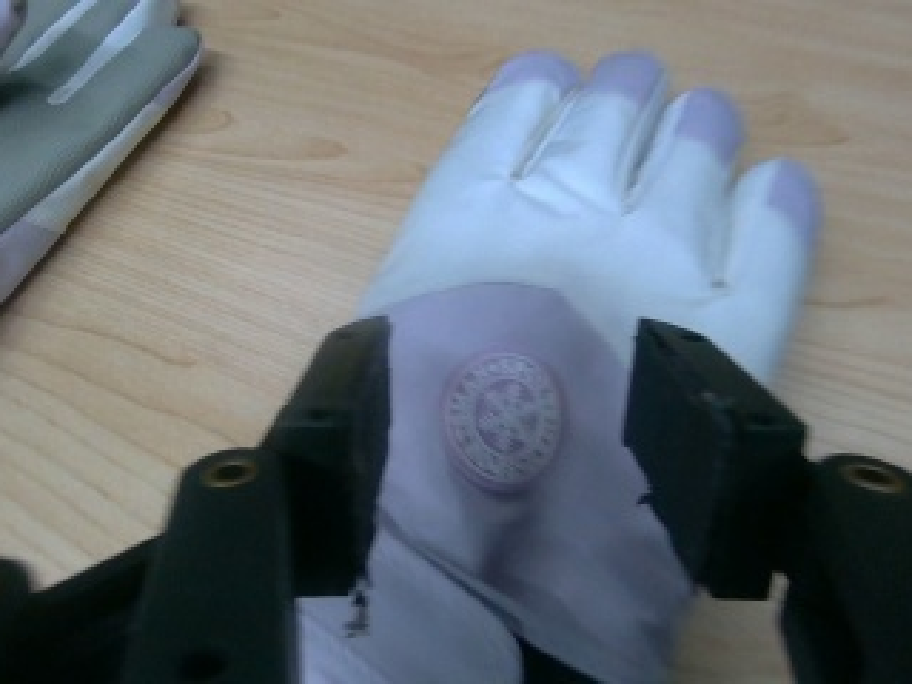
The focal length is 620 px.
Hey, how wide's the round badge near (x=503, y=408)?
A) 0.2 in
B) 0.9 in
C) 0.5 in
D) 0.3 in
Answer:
B
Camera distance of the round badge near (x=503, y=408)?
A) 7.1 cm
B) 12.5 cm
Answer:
B
